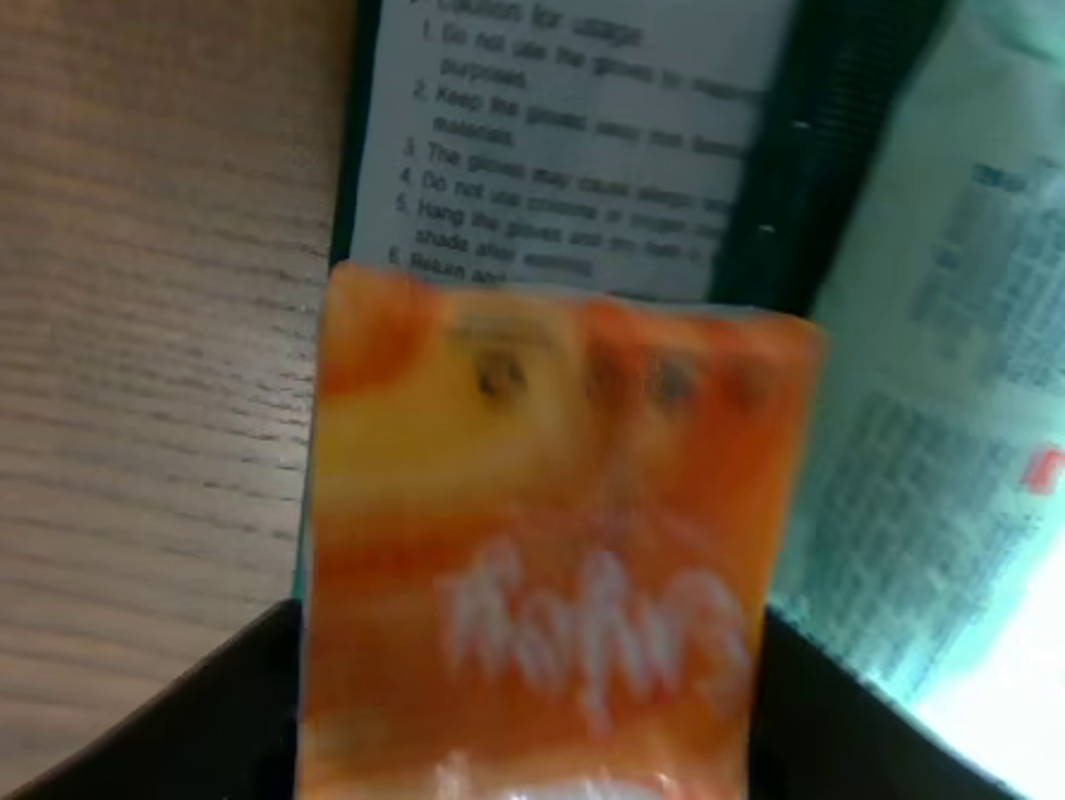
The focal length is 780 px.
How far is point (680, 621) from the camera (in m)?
0.076
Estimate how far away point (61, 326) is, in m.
0.120
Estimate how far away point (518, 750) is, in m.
0.076
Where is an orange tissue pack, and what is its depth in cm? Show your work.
Pixel: (561, 432)
Edge pixels: (313, 530), (767, 582)
Span in pixels = √((767 - 313)² + (582 - 530)²) = 457 px
Actual span ≈ 4.4 cm
Depth = focal length × actual span / span in pixels = 780 × 4.4 / 457 = 7.5 cm
